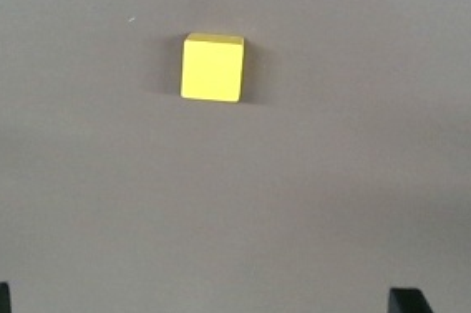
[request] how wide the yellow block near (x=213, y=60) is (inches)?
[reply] The yellow block near (x=213, y=60): about 1.9 in.
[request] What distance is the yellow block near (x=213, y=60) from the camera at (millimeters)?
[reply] Estimated at 543 mm.
